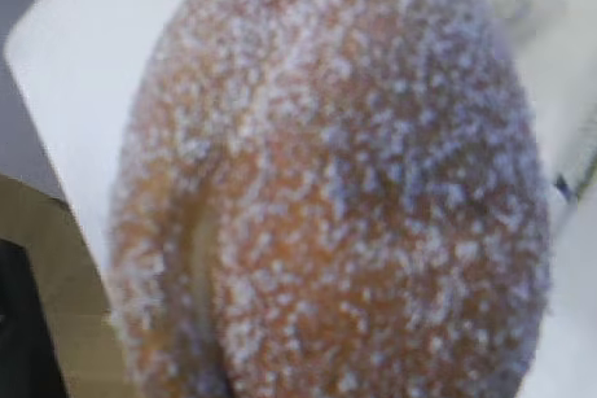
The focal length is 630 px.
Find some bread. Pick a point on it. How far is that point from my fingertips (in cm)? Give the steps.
Where the fingertips would meet: pixel (325, 355), depth ≈ 12.1 cm
Bread: pixel (330, 223), depth ≈ 6.5 cm
Ahead = object depth - fingertip depth = 6.5 - 12.1 = -5.6 cm
Right of the fingertips ≈ 0.1 cm
Down from the fingertips ≈ -2.5 cm
Straight-line distance = sqrt(ahead^2 + right^2 + down^2) = sqrt((-5.6)^2 + 0.1^2 + (-2.5)^2) = 6.1 cm
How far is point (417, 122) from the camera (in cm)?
6.5
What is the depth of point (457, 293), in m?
0.067
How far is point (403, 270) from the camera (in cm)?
6.6
